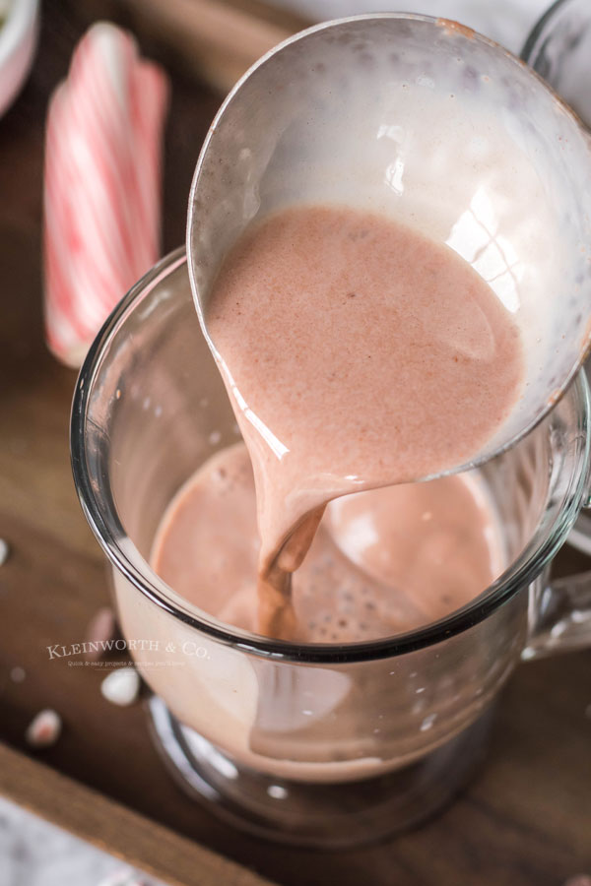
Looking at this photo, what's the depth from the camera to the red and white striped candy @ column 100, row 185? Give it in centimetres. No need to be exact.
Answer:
Approximately 31 cm.
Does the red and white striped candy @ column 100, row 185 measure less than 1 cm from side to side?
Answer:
no
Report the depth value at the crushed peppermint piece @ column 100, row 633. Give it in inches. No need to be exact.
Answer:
11 in or so.
